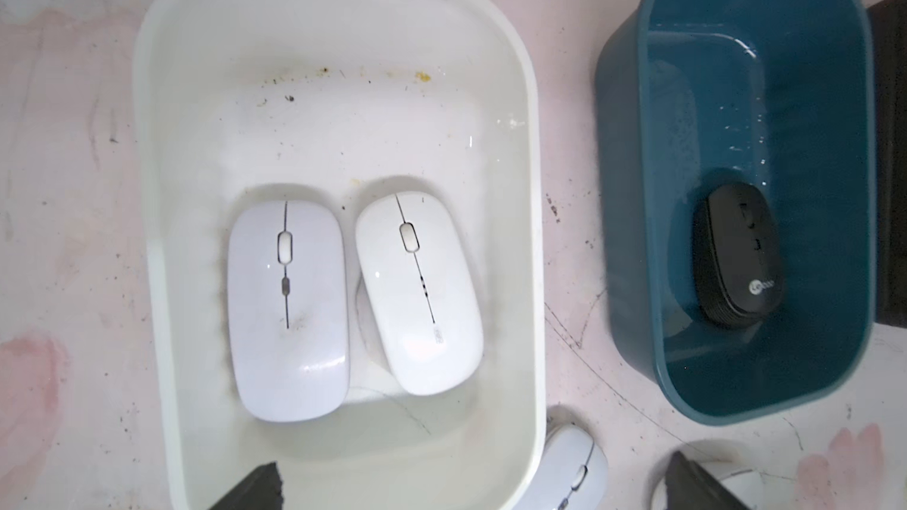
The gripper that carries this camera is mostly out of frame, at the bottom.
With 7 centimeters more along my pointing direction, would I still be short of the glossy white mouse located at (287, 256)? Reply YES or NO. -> YES
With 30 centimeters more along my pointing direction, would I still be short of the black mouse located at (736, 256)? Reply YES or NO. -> NO
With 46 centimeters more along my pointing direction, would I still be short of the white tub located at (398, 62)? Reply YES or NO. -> NO
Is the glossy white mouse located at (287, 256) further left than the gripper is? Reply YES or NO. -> YES
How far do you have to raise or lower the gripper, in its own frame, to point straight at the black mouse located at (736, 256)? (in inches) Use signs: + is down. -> 1.2
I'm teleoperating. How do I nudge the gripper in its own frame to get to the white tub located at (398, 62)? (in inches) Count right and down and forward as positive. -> [-1.7, -3.1, 7.6]
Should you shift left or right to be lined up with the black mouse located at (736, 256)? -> right
